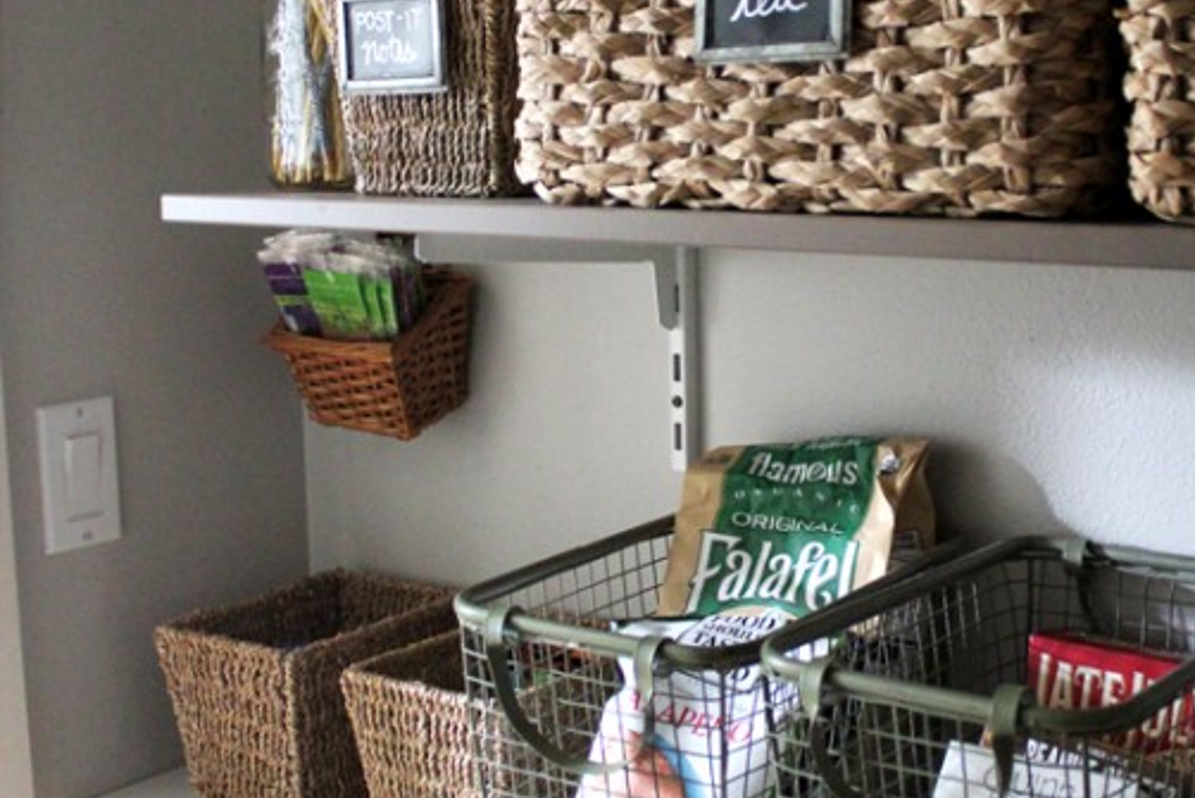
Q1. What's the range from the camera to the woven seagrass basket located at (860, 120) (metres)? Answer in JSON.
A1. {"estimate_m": 1.3}

